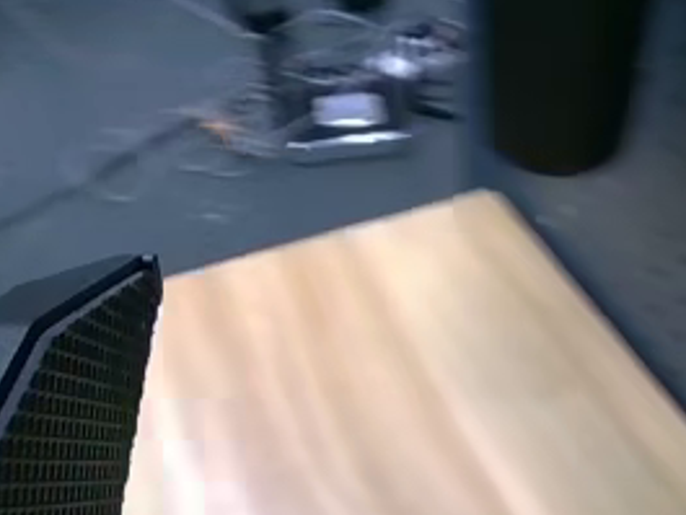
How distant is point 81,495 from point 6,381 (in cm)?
1.4

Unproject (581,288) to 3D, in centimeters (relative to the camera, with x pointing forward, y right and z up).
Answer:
(58.0, 13.6, -1.7)

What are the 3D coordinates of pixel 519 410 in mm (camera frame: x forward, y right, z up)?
(514, 89, -76)

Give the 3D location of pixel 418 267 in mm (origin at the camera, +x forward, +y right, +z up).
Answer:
(614, 45, -6)

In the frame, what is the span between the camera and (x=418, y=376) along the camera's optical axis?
54.1cm

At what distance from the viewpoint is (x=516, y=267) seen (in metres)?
0.60

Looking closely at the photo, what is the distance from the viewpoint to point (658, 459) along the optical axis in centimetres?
47.8

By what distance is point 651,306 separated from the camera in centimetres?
50.5

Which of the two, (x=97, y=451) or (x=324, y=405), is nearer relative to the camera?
(x=97, y=451)

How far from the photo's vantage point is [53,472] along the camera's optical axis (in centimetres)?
7.8

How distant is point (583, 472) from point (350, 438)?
4.50 inches

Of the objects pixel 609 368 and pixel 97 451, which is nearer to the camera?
pixel 97 451

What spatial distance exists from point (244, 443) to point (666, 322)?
21.6 centimetres

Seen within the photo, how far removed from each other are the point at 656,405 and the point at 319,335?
185 mm

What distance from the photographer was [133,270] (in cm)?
10.1

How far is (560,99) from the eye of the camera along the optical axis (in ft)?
1.17

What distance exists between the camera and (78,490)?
83 mm

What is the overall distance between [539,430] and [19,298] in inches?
17.24

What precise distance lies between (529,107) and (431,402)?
0.688 ft

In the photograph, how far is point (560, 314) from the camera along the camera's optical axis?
567 mm
